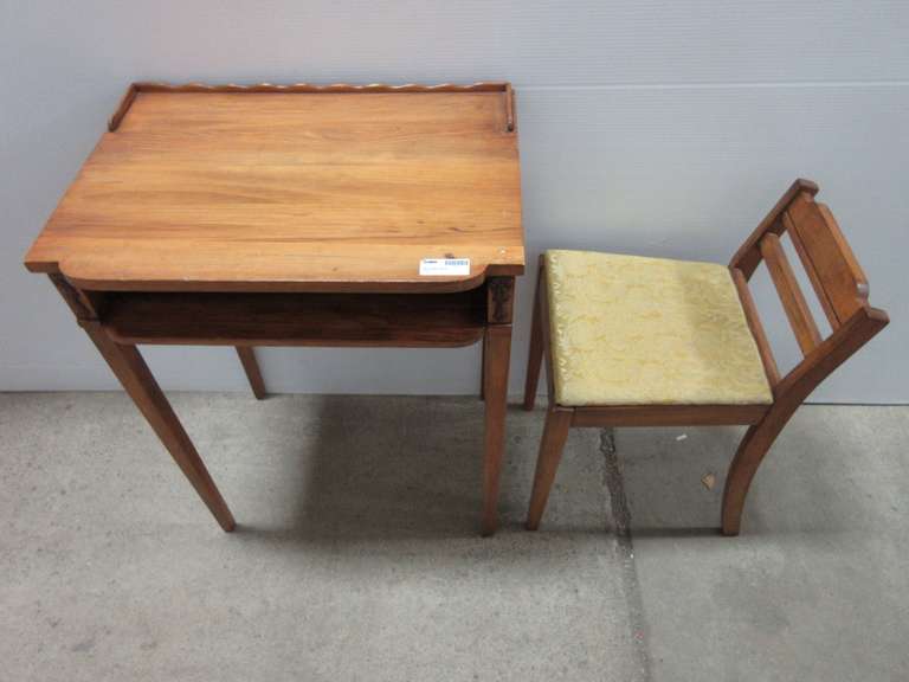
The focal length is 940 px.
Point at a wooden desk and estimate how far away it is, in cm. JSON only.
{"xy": [295, 232], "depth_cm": 120.6}
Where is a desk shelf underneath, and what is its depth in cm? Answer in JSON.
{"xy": [296, 319], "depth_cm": 129.1}
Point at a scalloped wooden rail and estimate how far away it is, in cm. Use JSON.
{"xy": [317, 89], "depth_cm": 140.0}
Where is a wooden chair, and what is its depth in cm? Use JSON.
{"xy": [691, 340], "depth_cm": 146.5}
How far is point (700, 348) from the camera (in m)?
1.455
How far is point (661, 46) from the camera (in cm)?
135.4
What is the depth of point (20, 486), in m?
1.812
